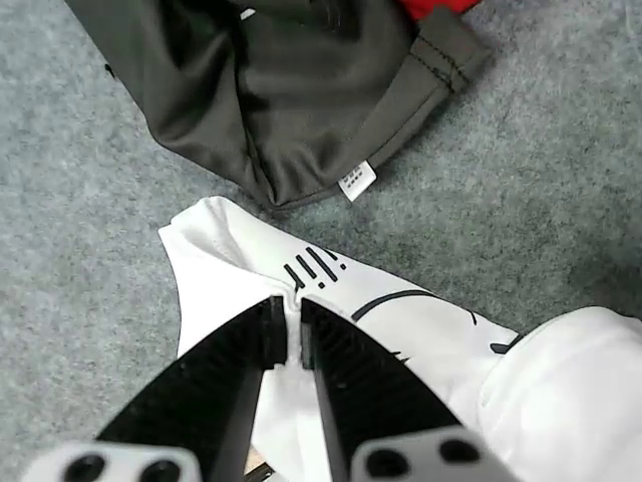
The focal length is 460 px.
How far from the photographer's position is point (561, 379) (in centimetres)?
17.1

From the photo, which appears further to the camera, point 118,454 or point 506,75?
point 506,75

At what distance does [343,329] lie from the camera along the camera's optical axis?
0.120 m

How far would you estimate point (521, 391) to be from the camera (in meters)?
0.175

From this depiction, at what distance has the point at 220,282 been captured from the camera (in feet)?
0.556

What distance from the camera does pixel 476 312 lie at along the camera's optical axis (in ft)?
0.670

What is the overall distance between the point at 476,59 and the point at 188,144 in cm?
11.5

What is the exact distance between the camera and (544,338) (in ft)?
0.583

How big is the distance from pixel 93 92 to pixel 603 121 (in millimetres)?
222

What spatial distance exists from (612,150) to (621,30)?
5.0 centimetres

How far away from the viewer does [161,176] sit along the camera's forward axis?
208mm

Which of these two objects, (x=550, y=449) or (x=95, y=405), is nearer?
(x=550, y=449)

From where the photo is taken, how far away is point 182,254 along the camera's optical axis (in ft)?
0.577

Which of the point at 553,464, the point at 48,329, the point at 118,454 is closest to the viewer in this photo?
the point at 118,454

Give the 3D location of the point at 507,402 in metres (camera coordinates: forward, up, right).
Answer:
(0.176, -0.064, 0.076)

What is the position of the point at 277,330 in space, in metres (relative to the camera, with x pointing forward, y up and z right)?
(0.126, -0.027, -0.009)

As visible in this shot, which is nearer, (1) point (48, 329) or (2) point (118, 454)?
(2) point (118, 454)

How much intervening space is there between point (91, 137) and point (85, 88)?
0.021 meters

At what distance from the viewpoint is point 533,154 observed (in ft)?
0.648

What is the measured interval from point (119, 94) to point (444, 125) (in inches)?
5.67

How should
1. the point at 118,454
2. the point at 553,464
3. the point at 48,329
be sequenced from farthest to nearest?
the point at 48,329
the point at 553,464
the point at 118,454

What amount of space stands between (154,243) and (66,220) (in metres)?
0.043

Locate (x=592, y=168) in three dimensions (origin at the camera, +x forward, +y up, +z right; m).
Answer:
(0.197, 0.029, 0.122)
